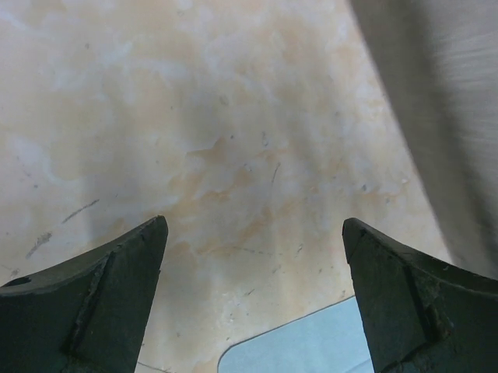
**How far do I need to slide sideways to line up with the light blue cloth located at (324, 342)?**
5 centimetres right

**Estimate the distance between the camera and the light blue cloth.**
22 centimetres

